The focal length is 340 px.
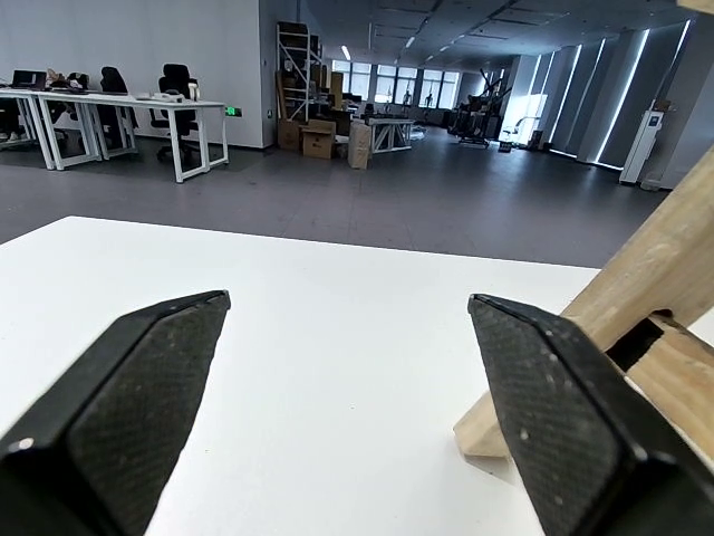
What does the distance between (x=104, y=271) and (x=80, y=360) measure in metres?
0.36

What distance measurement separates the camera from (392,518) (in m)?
0.17

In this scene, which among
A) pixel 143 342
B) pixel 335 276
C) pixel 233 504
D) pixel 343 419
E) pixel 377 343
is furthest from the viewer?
pixel 335 276

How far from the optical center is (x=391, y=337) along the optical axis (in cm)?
29.8

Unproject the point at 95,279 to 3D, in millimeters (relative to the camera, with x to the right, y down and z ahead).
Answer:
(-257, -6, 332)

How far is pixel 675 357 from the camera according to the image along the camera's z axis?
11.6 cm

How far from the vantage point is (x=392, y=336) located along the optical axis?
298mm

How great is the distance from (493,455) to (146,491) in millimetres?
182

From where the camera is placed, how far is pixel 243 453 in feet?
0.62

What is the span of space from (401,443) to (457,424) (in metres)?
0.04

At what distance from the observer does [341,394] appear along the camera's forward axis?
233mm

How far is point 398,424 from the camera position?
215mm

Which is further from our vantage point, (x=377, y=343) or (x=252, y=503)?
(x=377, y=343)

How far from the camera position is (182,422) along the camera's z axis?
7.2 cm

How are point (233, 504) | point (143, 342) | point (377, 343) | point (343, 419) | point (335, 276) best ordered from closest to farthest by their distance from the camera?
point (143, 342) → point (233, 504) → point (343, 419) → point (377, 343) → point (335, 276)

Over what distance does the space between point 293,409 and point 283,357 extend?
0.165ft

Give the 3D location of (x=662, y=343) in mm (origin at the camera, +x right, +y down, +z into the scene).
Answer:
(109, 21, 121)

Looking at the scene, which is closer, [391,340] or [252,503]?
[252,503]

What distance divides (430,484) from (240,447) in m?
0.11

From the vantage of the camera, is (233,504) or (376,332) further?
(376,332)

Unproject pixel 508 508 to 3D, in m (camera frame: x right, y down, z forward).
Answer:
(0.078, 0.115, 0.175)

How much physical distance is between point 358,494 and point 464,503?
2.16 inches

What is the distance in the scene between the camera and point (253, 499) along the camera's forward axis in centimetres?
16.9
